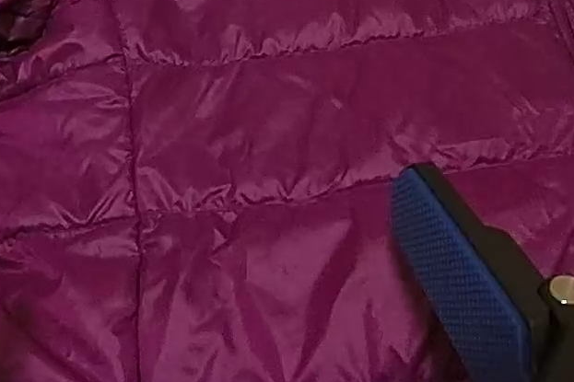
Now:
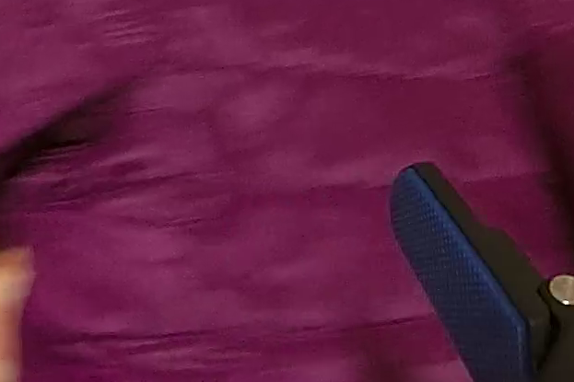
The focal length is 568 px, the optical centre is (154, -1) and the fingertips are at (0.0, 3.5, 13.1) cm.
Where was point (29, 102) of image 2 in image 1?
out of view
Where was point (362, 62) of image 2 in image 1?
out of view
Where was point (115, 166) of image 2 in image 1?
[51, 55]
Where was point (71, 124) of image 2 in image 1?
[12, 26]
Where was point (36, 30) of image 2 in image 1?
out of view
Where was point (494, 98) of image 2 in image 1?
out of view
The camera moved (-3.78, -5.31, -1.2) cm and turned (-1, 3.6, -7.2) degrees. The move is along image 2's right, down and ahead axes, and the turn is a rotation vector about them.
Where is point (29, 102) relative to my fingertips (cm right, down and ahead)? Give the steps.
In image 1: out of view, so can't triangulate
Depth ≈ 23.3 cm
Right of the camera ≈ -5.3 cm
Down from the camera ≈ 4.3 cm
From the fingertips = (right, down, depth) − fingertips = (-5.3, 4.3, 23.3) − (0.0, 3.5, 13.1) = (-5.3, 0.8, 10.2) cm
Between the fingers? no
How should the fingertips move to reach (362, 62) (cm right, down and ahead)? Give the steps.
In image 1: out of view, so can't triangulate
Depth ≈ 24.4 cm
Right of the camera ≈ 9.4 cm
Down from the camera ≈ 2.8 cm
From the fingertips = (right, down, depth) − fingertips = (9.4, 2.8, 24.4) − (0.0, 3.5, 13.1) = (9.4, -0.7, 11.3) cm
Between the fingers? no
